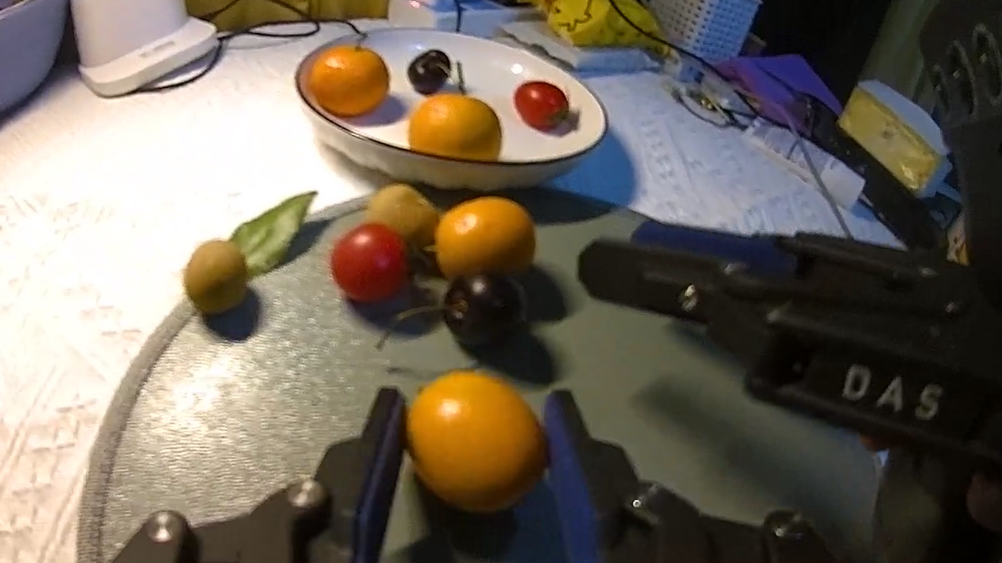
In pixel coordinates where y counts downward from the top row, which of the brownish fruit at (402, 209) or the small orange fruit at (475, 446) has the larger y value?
The small orange fruit.
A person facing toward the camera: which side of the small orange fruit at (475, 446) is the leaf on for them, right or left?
Right.
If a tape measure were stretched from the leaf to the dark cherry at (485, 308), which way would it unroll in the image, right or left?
Right.
